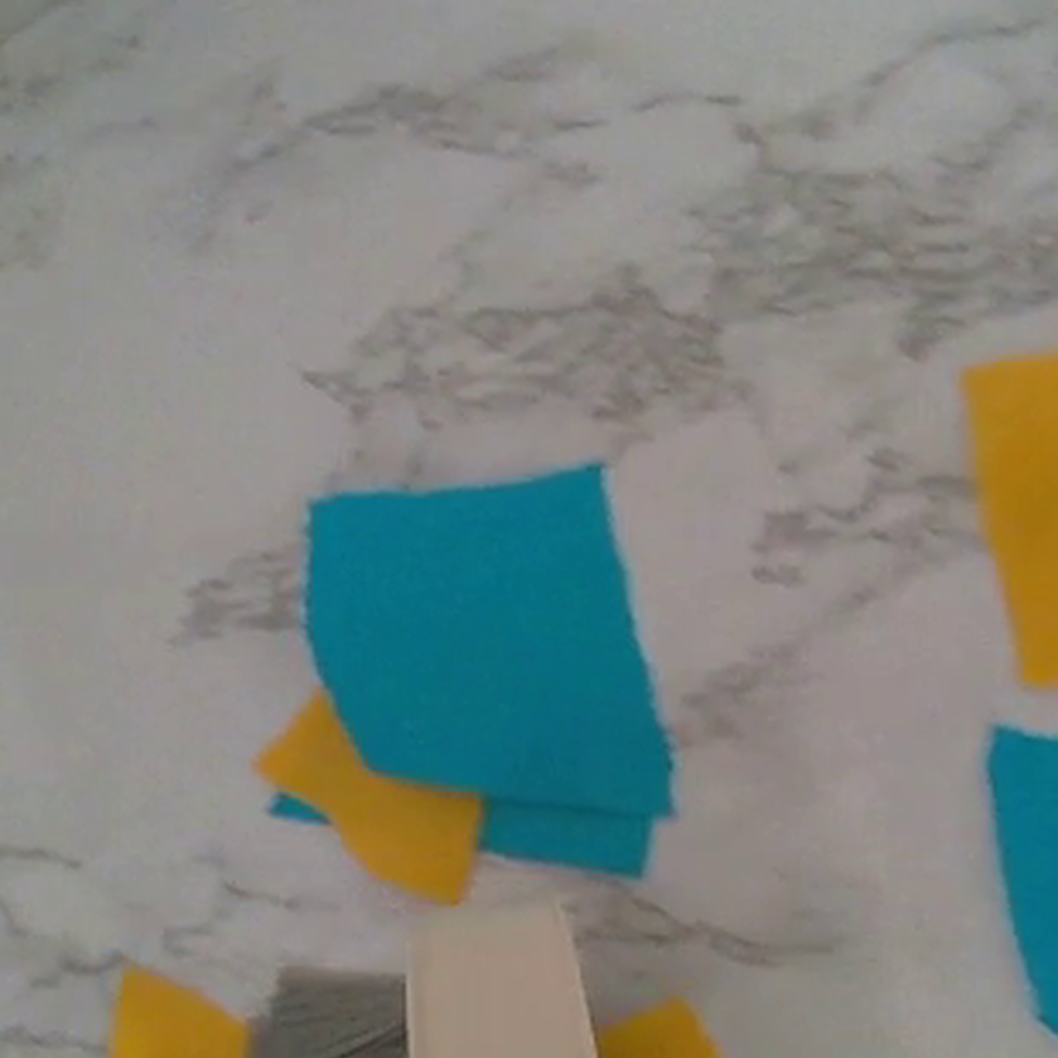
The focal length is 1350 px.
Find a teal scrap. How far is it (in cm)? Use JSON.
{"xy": [486, 639], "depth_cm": 22.8}
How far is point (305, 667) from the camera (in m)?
0.249
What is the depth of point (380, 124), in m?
0.266
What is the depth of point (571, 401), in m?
0.234
